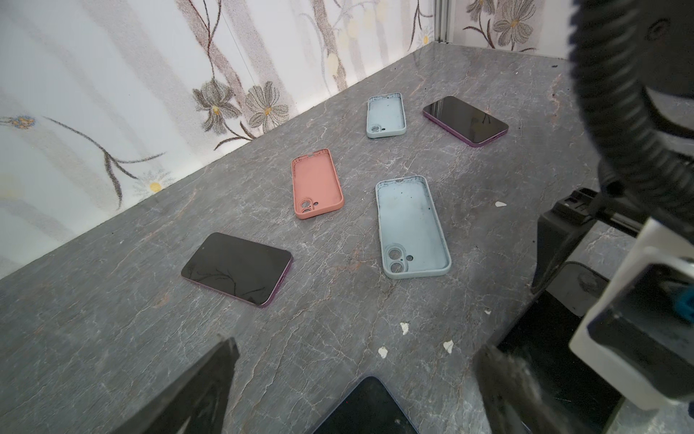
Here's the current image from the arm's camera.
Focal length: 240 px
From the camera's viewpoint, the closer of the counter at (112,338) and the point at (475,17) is the counter at (112,338).
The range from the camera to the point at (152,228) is 16.5 in.
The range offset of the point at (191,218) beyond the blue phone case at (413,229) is 4.2 in.
